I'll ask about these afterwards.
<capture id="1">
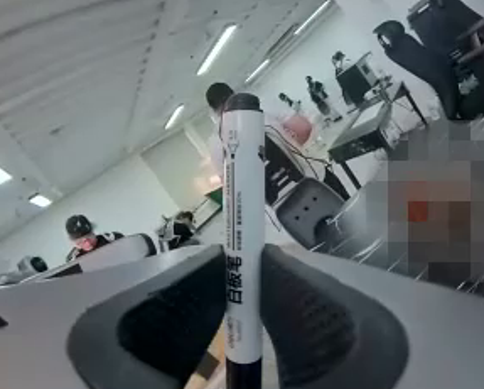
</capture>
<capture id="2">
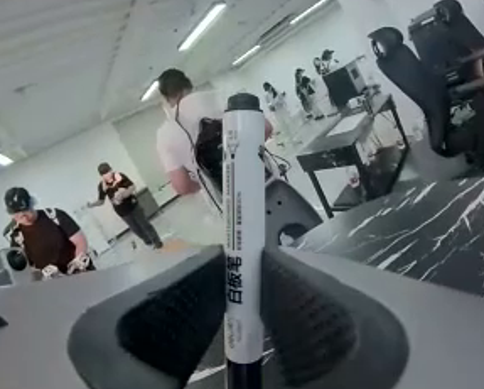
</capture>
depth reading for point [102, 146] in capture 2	5.29 m
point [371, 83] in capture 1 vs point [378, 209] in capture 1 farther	point [371, 83] in capture 1
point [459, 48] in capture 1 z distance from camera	1.84 m
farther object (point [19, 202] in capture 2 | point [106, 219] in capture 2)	point [106, 219] in capture 2
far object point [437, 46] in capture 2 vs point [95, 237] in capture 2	point [95, 237] in capture 2
